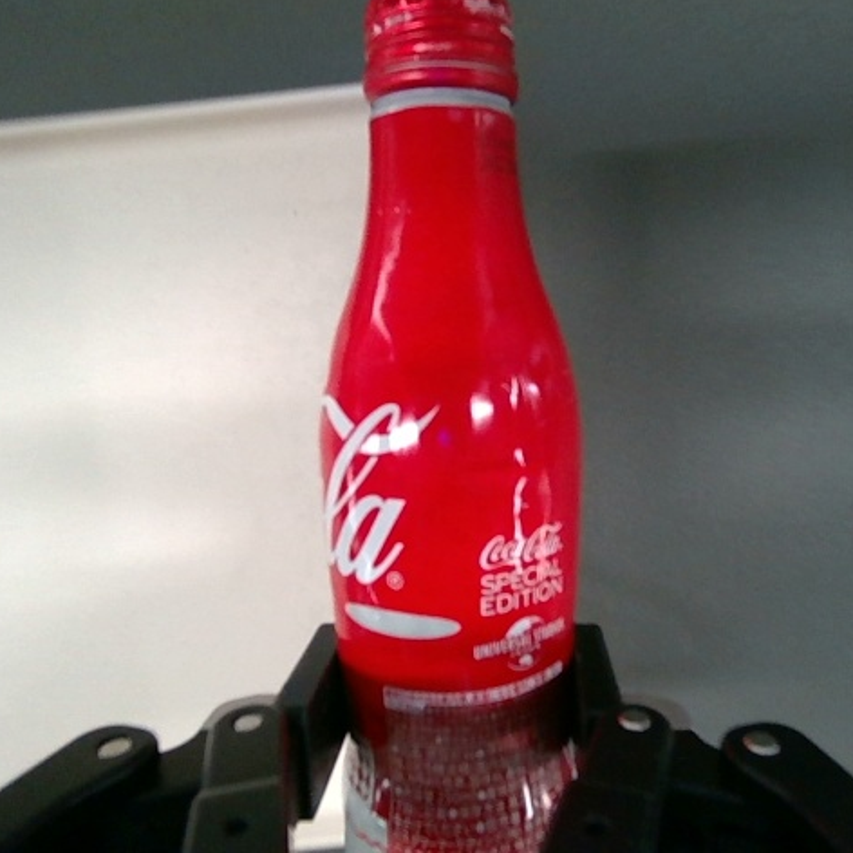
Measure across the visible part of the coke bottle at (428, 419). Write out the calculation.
Real size ≈ 4.5 cm
Edge pixels: (324, 419), (577, 419)
Size in the image = 577 - 324 = 253 px
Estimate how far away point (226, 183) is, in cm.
23.6
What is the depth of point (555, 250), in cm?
24.2
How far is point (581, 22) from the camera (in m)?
0.231
